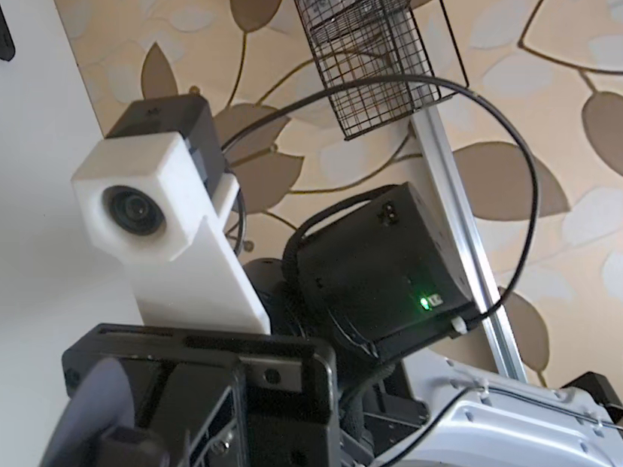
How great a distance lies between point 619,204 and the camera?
71.8cm

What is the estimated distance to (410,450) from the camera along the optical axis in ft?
1.008

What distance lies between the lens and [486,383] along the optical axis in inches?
14.22

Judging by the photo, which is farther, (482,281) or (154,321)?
(482,281)

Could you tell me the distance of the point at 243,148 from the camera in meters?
0.743

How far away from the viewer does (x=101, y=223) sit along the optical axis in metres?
0.145

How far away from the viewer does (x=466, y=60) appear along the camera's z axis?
2.293 ft

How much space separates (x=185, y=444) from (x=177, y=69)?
0.678 m

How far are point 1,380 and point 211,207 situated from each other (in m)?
0.325

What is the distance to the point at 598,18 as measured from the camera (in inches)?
26.91

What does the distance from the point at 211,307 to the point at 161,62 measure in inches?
25.10

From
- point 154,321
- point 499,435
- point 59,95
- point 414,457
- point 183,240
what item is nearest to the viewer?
point 183,240

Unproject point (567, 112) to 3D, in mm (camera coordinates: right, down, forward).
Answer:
(295, -138, 703)

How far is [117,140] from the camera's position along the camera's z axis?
0.476 ft

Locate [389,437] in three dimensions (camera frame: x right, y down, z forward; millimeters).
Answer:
(38, 104, 296)

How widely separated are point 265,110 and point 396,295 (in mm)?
536

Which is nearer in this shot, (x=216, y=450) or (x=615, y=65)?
(x=216, y=450)

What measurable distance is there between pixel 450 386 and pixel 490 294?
40.8cm

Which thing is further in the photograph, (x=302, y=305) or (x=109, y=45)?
(x=109, y=45)

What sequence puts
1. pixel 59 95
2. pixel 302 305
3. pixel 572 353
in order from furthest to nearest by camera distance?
pixel 572 353 > pixel 59 95 > pixel 302 305

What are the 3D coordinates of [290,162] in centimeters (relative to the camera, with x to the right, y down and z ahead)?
(-3.7, -9.6, 74.3)

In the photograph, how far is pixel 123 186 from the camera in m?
0.137

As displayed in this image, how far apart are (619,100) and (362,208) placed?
0.577 m
